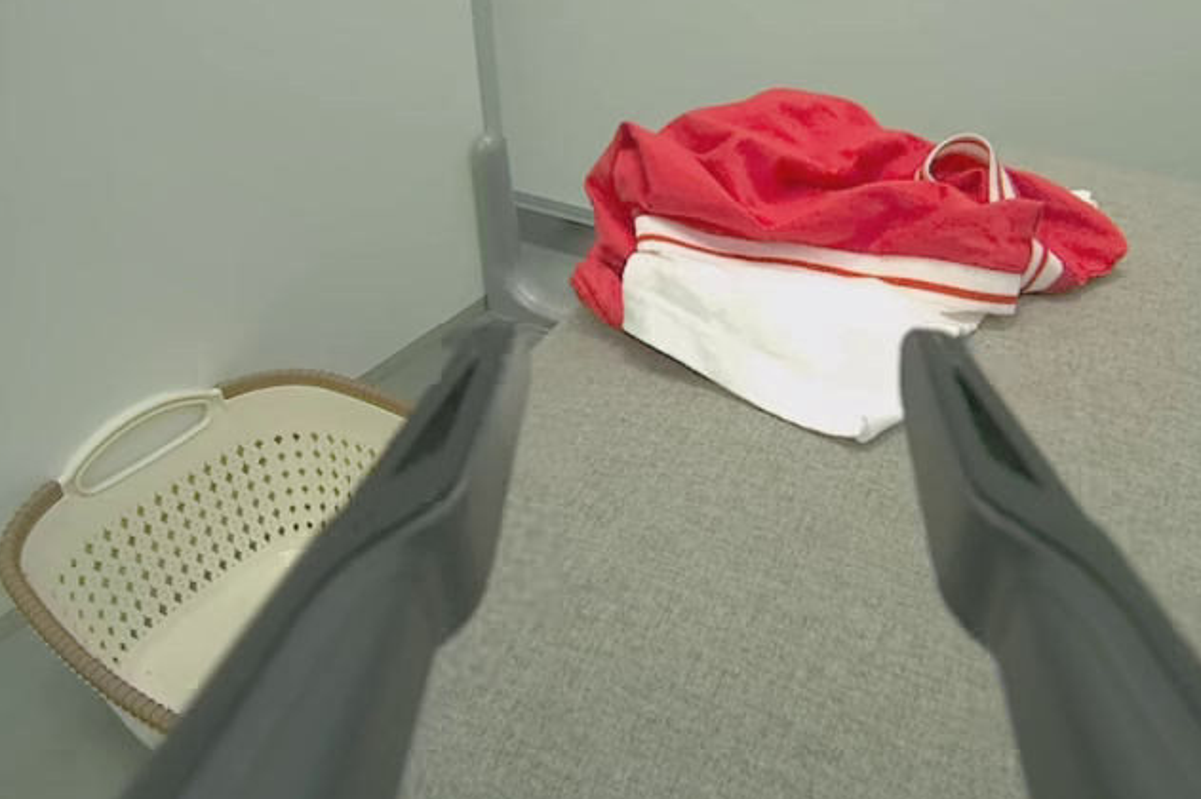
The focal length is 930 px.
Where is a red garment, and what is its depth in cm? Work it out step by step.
Position in the image: (773, 170)
Edge pixels: (594, 215), (1044, 179)
Size in pixels = √((1044 - 594)² + (215 - 179)²) = 451 px
Physical size ≈ 20.0 cm
Depth = focal length × physical size / size in pixels = 930 × 20.0 / 451 = 41.2 cm
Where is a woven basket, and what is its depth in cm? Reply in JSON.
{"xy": [147, 550], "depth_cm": 63.3}
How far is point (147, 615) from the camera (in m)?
0.641
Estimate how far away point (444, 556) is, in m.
0.080
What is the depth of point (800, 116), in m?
0.458
